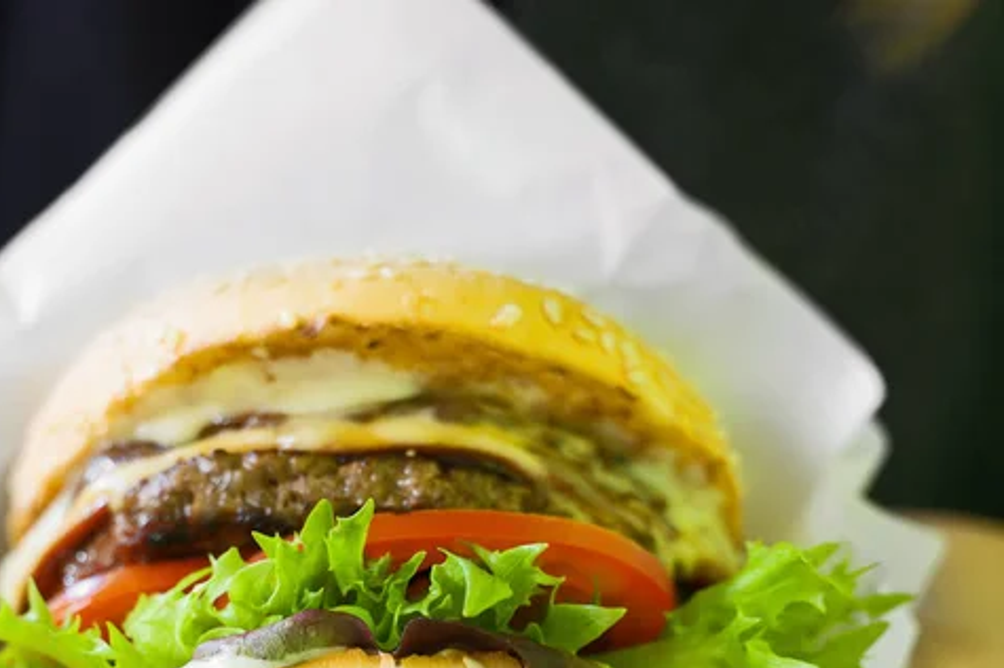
### How long do you think the tomato slice located at (438,535) is in mm? Use a full sentence.
End to end, the tomato slice located at (438,535) spans about 84 mm.

